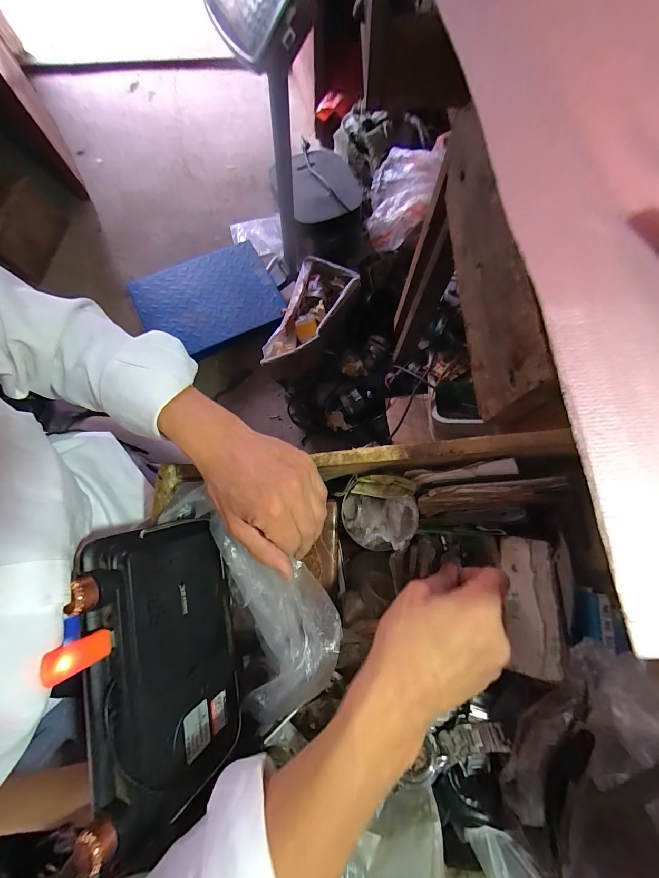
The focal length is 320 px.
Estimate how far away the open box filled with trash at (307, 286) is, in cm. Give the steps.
Edge pixels: (320, 258), (270, 364)
True size ≈ 35.6 cm
Size in the image = √((320 - 270)² + (364 - 258)²) = 117 px
Depth = focal length × true size / size in the image = 320 × 35.6 / 117 = 97.4 cm
